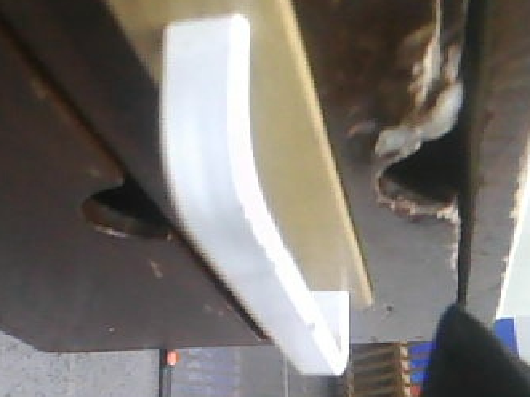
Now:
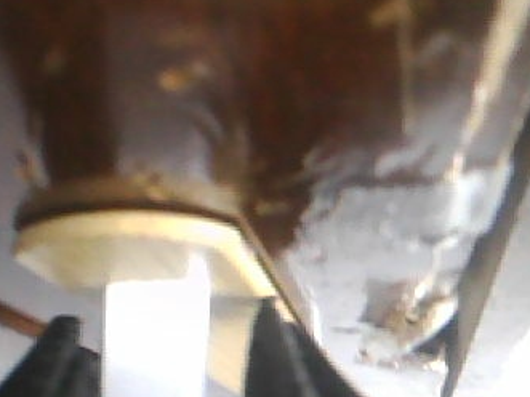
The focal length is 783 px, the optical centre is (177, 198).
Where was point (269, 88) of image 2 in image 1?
out of view
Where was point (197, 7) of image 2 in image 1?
out of view
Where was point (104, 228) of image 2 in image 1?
out of view
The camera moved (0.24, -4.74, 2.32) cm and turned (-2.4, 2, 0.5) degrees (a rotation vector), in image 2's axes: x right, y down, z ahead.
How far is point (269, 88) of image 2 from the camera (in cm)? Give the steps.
Same point in image 1: out of view, so can't triangulate
Depth by eye ≈ 6.8 cm
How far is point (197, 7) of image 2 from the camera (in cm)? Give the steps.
Same point in image 1: out of view, so can't triangulate
Depth by eye ≈ 5.8 cm
